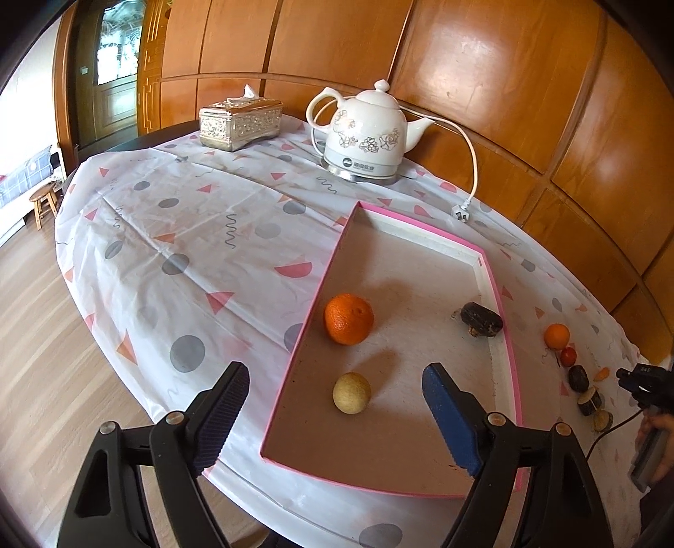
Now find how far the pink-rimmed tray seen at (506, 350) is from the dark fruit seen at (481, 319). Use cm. 4.2
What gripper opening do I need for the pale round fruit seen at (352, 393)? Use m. 0.025
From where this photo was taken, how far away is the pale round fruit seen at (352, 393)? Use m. 0.154
